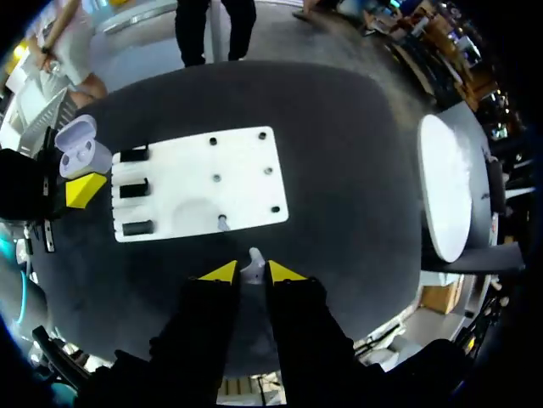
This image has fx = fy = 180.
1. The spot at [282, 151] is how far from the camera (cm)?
about 28.5 cm
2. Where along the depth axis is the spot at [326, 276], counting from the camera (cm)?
about 27.3 cm
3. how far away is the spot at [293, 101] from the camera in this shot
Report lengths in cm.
about 30.0 cm
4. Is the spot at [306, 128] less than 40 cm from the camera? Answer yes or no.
yes
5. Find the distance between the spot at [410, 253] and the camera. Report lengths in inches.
about 11.7 in
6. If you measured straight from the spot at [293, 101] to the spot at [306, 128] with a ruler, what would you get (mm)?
about 62 mm
